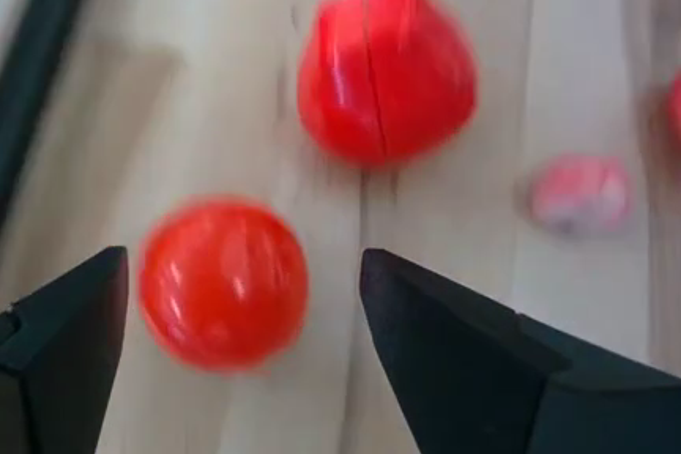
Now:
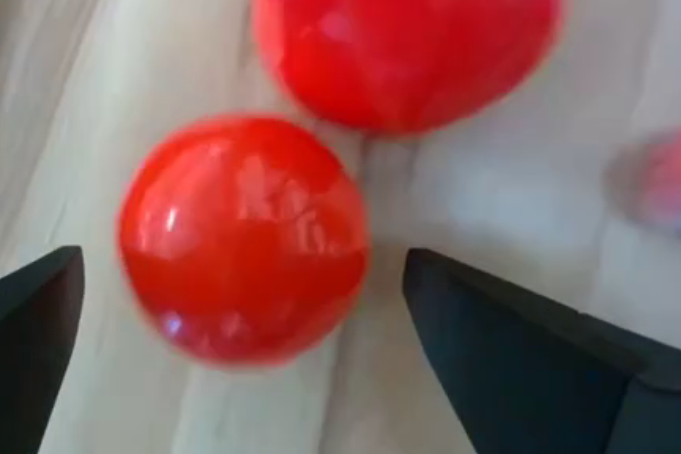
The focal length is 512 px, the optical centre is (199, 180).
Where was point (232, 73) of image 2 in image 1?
[271, 124]
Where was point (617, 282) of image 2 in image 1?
[529, 260]
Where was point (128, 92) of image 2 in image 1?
[195, 134]
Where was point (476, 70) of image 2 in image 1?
[442, 109]
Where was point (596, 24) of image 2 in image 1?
[495, 105]
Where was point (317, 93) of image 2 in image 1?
[351, 121]
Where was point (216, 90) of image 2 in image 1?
[260, 135]
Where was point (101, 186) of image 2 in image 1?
[173, 200]
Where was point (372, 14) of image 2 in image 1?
[390, 71]
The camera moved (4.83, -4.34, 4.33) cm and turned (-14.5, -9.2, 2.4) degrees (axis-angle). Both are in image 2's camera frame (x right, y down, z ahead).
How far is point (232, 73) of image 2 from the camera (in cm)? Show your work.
In image 1: (271, 124)
Lens distortion: small
Corrected for the turn = (271, 124) rotated by (14.5, 9.2, -2.4) degrees = (360, -24)
Shift in x = 360 - 232 = 128 px
Pixels from centre = 360 - 199 = 161 px
Depth = (focal length · move right - pixels from centre · move ahead) / shift = (512 · 4.83 - 161 · 4.33) / 128 = (2472.96 - 697.13) / 128 = 1775.83 / 128 = 13.9 cm
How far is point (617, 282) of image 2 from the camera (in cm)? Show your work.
In image 1: (529, 260)
Lens distortion: small
Corrected for the turn = (529, 260) rotated by (14.5, 9.2, -2.4) degrees = (659, 114)
Shift in y = 114 - 282 = -168 px
Pixels from centre = 114 - 180 = -66 px
Depth = (focal length · move down - pixels from centre · move ahead) / shift = (512 · (-4.34) - (-66) · 4.33) / (-168) = (-2222.08 - (-285.78)) / (-168) = -1936.3 / (-168) = 11.5 cm
